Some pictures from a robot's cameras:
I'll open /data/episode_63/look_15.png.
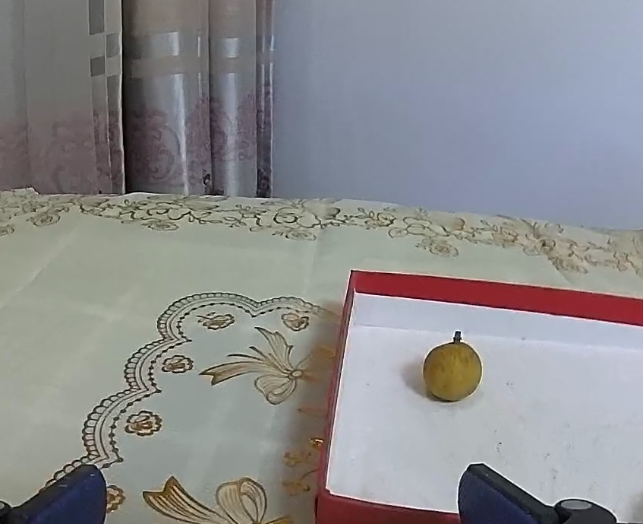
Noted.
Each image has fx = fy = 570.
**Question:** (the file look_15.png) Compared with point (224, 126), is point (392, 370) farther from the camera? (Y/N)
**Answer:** N

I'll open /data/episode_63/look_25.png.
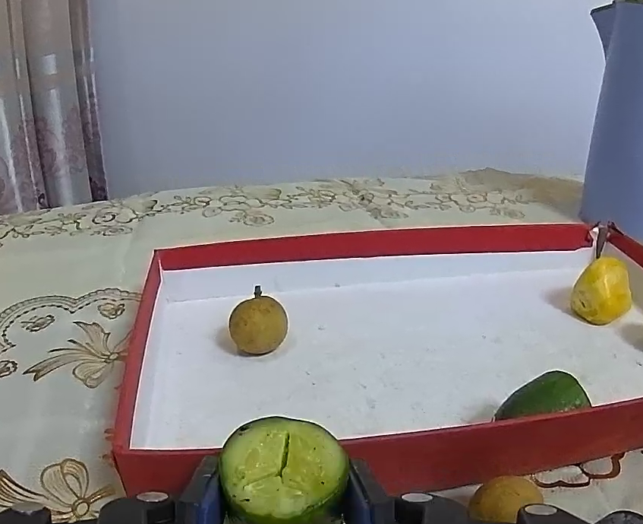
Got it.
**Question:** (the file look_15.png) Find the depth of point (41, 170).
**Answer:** 75.3 cm

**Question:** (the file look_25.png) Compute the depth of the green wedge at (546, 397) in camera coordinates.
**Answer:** 20.7 cm

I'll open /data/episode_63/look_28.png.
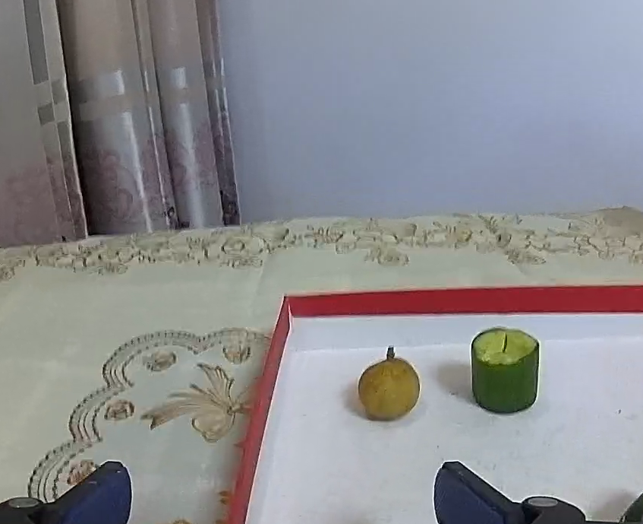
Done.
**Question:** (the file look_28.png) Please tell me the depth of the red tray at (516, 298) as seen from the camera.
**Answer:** 33.0 cm

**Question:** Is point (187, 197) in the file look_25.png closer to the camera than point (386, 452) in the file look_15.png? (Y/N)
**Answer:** N

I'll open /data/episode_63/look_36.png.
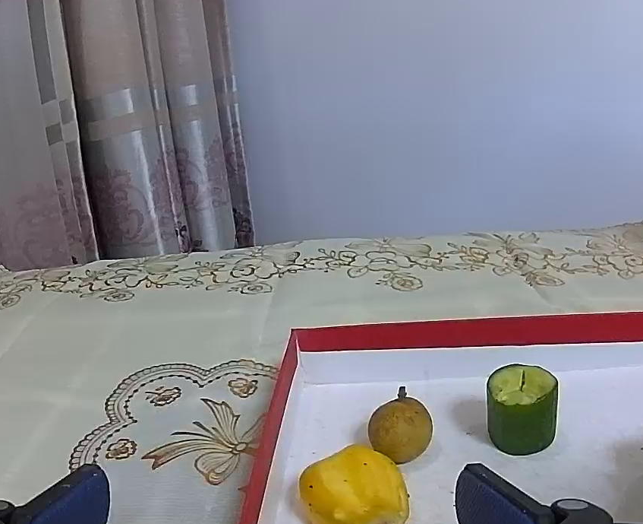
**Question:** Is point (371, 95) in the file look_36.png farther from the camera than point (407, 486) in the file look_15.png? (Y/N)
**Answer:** Y

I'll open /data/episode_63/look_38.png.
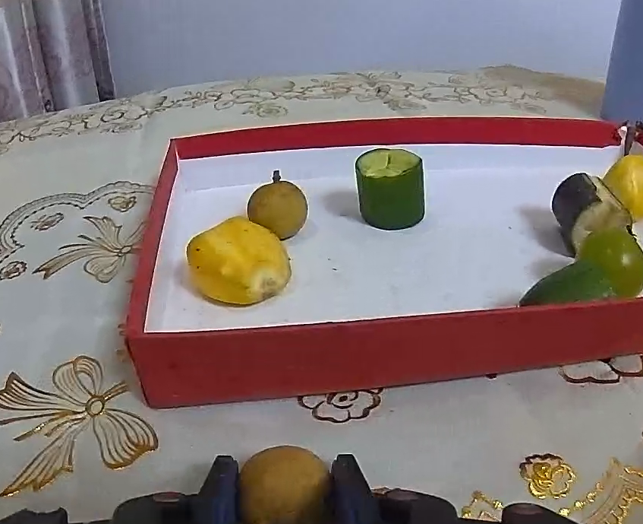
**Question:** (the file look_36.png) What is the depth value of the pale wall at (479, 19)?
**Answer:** 101.5 cm

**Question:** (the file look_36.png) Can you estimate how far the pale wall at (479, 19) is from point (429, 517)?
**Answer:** 102.4 cm

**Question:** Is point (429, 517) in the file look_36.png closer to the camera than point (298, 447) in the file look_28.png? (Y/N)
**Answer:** Y

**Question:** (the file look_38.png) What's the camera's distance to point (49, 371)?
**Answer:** 20.9 cm

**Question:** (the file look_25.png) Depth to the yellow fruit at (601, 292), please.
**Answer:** 31.4 cm

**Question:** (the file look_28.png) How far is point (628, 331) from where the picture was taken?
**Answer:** 32.6 cm

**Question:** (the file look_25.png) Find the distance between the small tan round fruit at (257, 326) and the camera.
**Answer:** 27.7 cm

